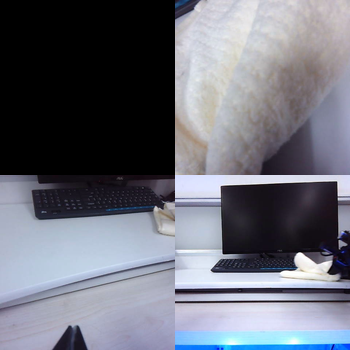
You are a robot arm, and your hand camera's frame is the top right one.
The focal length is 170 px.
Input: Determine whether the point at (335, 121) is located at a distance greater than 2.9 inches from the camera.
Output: Yep
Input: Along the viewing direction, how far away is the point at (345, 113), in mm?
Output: 116 millimetres
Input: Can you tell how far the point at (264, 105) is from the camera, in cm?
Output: 9.1 centimetres
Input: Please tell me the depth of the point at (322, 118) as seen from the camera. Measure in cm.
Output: 12.2 centimetres
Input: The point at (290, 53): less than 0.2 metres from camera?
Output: Yep
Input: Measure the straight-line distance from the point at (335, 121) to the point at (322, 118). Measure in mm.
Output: 9 millimetres
